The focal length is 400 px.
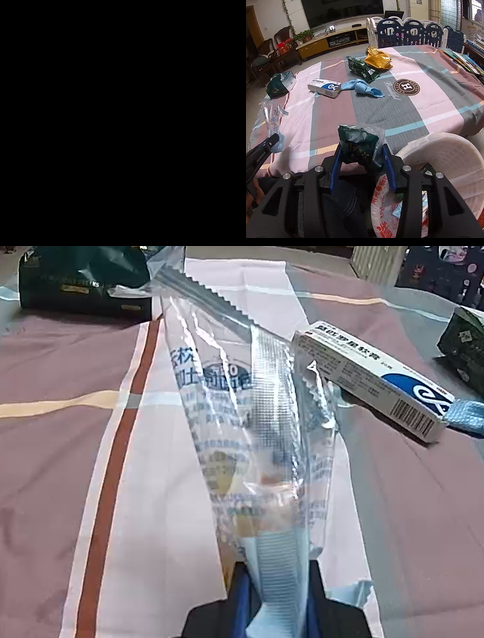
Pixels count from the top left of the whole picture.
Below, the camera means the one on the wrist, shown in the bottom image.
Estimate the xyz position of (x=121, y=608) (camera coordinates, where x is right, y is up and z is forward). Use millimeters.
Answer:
(-57, -76, 170)

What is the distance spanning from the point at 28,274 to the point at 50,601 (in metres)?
0.326

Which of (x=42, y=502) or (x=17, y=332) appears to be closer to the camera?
(x=42, y=502)

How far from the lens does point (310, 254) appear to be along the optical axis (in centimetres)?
210.0

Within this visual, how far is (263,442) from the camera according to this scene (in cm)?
11.5

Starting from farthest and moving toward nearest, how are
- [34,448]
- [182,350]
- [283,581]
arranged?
[34,448] → [182,350] → [283,581]

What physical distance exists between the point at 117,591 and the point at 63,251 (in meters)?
0.321

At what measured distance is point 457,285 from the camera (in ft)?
4.532

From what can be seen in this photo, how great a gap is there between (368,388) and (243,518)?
0.721ft

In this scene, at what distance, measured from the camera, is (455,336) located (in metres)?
0.357

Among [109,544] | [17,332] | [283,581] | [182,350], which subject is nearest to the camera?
[283,581]

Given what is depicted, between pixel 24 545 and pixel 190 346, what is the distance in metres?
0.140

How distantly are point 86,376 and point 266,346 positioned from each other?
0.679ft

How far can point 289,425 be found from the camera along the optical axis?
0.116m

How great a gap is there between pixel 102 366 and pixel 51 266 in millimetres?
142

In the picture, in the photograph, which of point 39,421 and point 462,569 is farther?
point 39,421

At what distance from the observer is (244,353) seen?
12.8cm

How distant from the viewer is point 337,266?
202.2 centimetres

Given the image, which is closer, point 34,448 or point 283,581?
point 283,581

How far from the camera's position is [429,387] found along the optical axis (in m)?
0.291

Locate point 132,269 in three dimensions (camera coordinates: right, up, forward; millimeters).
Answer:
(-99, 155, 327)

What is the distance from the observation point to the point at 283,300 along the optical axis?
0.426m

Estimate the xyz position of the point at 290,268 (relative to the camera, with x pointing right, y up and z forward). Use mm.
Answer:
(62, 239, 511)
